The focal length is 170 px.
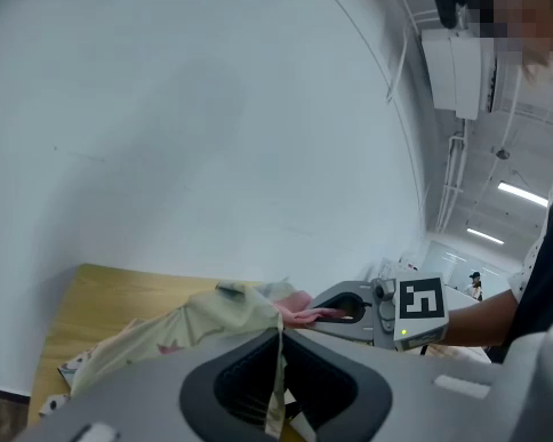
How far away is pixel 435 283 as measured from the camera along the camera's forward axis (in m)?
0.149

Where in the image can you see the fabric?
[277,382]

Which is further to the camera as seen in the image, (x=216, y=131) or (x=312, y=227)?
(x=312, y=227)

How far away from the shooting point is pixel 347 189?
0.866 m

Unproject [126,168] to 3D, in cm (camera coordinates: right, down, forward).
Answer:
(-34.0, -12.9, 32.0)

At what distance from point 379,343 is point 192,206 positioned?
1.603 ft

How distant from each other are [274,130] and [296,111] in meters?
0.125

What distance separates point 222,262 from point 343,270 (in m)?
0.868

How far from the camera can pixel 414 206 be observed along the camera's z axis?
203.4cm

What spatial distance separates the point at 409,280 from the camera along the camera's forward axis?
17.5cm

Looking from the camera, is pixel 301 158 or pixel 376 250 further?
pixel 376 250

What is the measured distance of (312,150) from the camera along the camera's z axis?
65.3cm

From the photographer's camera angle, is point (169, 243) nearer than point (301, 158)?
Yes

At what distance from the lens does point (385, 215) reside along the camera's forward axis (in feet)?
4.407

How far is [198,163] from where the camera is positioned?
0.424 m

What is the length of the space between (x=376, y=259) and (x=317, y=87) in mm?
1518

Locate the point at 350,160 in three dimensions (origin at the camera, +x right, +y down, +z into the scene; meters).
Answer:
(0.368, -0.313, 0.820)

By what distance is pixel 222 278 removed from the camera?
540mm
